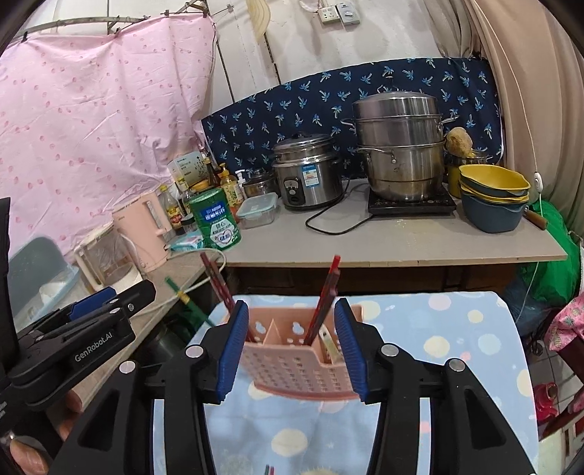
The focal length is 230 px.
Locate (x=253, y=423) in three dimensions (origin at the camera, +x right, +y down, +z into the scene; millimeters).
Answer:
(-59, 287, 277)

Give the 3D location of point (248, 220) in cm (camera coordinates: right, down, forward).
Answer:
(-15.7, -6.4, 84.3)

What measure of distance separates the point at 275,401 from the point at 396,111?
2.313ft

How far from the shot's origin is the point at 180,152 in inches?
42.44

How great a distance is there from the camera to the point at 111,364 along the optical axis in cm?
34.1

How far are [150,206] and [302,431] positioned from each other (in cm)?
76.3

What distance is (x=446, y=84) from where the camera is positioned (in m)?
0.656

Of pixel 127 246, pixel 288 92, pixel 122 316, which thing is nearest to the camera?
pixel 122 316

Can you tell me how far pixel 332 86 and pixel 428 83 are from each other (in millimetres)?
418

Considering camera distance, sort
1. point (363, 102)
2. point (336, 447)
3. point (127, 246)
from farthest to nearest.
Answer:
point (127, 246)
point (363, 102)
point (336, 447)

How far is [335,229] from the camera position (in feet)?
2.304

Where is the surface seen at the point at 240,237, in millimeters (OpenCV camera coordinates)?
(-181, -1, 810)

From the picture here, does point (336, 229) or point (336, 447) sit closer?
point (336, 447)

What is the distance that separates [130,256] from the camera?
0.647 meters

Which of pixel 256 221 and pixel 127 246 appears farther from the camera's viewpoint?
pixel 256 221

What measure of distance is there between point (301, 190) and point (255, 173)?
37.2 cm

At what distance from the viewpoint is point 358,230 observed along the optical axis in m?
0.669

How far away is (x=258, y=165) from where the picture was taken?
121.6cm

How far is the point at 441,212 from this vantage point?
1.981 ft

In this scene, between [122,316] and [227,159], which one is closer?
[122,316]

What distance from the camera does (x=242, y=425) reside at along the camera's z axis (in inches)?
10.84

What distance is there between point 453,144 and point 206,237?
2.920 feet
